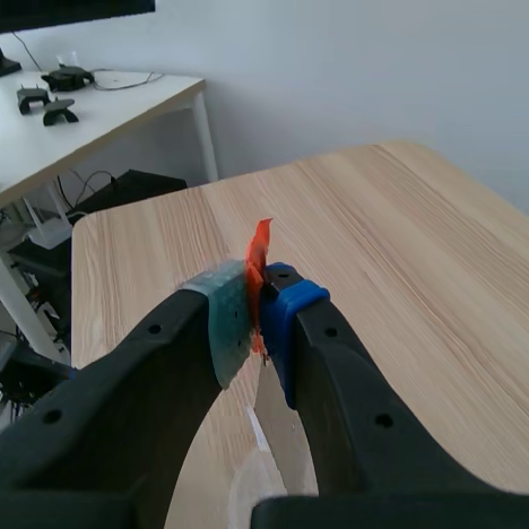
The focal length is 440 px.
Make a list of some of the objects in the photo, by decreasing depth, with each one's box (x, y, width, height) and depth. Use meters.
1. black plastic part: [41, 66, 54, 27], 1.152 m
2. black plastic part: [17, 88, 34, 27], 1.064 m
3. black plastic part: [43, 98, 36, 29], 0.985 m

